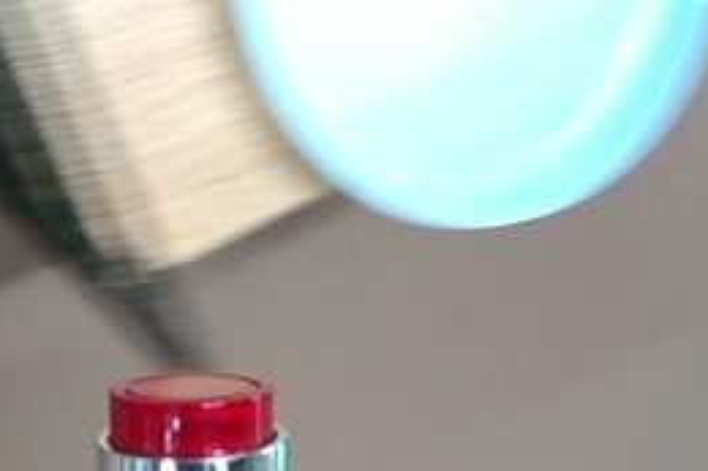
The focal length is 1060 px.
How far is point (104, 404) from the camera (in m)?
0.515
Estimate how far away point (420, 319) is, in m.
0.577
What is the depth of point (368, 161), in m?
0.352
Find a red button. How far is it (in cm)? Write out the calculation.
Pixel: (186, 417)
Endpoints: (110, 416), (270, 416)
Apparent size = 270 - 110 = 160 px
Real size ≈ 2.2 cm
Depth = focal length × real size / apparent size = 1060 × 2.2 / 160 = 14.6 cm
